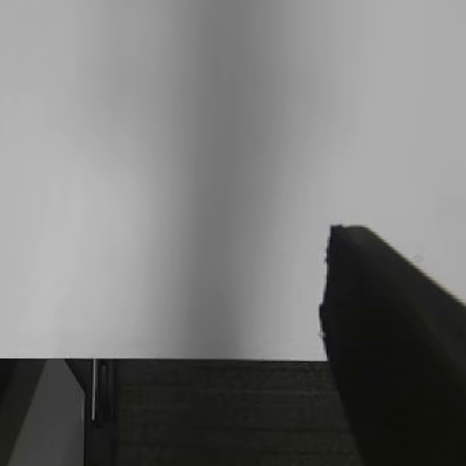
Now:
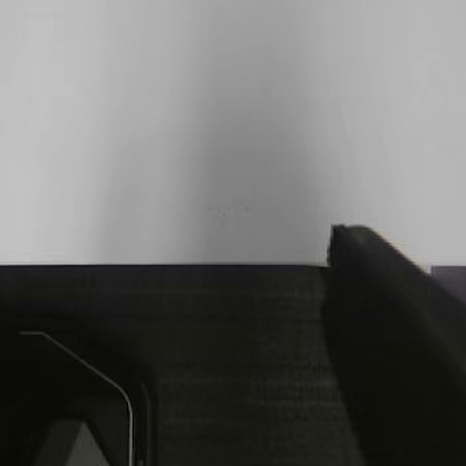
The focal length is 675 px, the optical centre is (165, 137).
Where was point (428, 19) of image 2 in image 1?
[336, 156]
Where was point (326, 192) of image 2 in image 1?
[239, 299]
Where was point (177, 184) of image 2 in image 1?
[116, 290]
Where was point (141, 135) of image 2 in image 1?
[86, 249]
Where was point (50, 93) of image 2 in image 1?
[8, 210]
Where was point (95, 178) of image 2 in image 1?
[47, 284]
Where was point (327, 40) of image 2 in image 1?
[248, 171]
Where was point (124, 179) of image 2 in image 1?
[72, 285]
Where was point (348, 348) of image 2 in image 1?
on the gripper
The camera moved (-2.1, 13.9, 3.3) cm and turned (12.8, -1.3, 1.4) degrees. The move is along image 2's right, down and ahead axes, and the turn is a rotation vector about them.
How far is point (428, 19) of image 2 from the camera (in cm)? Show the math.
Same point in image 1: (336, 156)
Lens distortion: small
Without the rotation = (336, 156) rotated by (-12.8, 1.3, -1.4) degrees = (360, 306)
Shift in y = 306 - 19 = 287 px
Pixels from centre = 306 - 137 = 169 px
Depth = (focal length * move down - pixels from centre * move ahead) / shift = (675 * 13.9 - 169 * 3.3) / 287 = (9382.5 - 557.7) / 287 = 8824.8 / 287 = 30.7 cm
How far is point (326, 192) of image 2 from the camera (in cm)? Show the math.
Same point in image 1: (239, 299)
Lens distortion: small
Without the rotation = (239, 299) rotated by (-12.8, 1.3, -1.4) degrees = (268, 469)
Shift in y = 469 - 192 = 277 px
Pixels from centre = 469 - 137 = 332 px
Depth = (focal length * move down - pixels from centre * move ahead) / shift = (675 * 13.9 - 332 * 3.3) / 277 = (9382.5 - 1095.6) / 277 = 8286.9 / 277 = 29.9 cm
